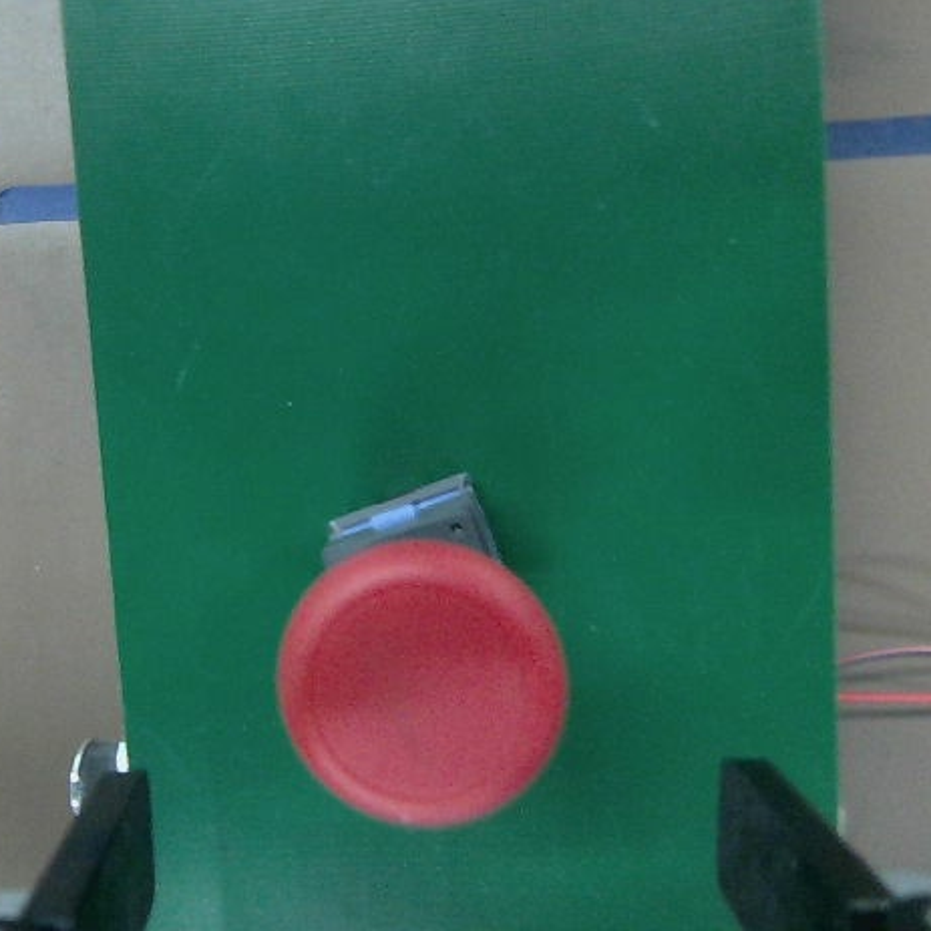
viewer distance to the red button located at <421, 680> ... 0.151 m
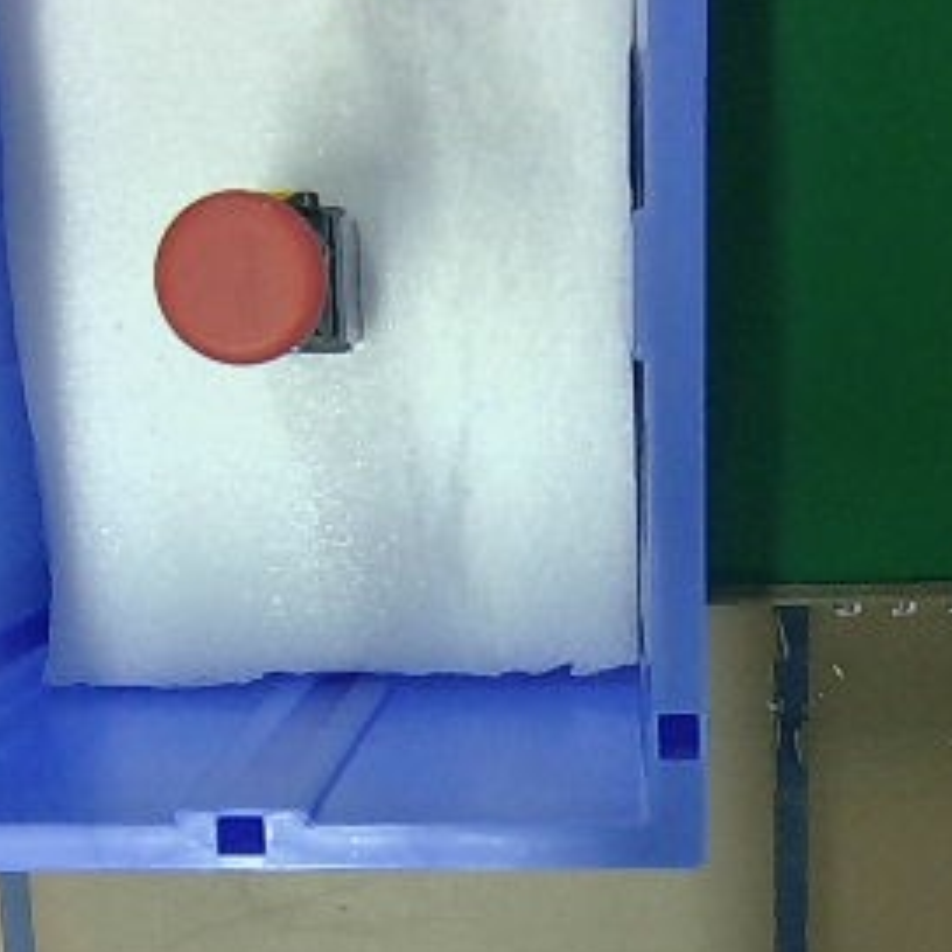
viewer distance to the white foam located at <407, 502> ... 0.444 m
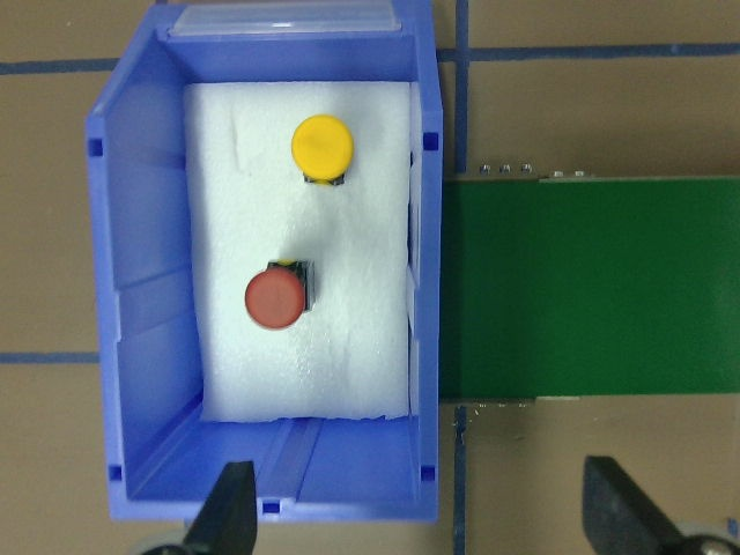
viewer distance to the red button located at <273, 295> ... 0.338 m
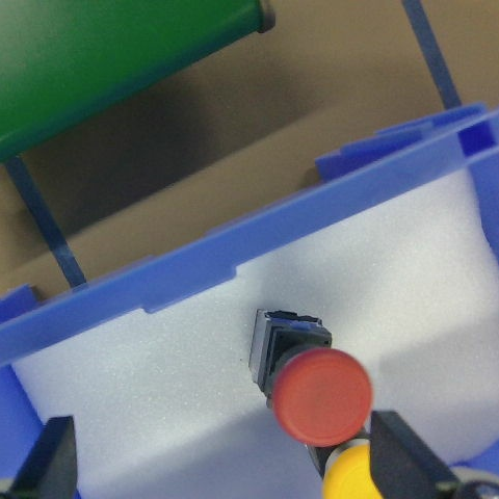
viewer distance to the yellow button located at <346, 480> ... 0.190 m
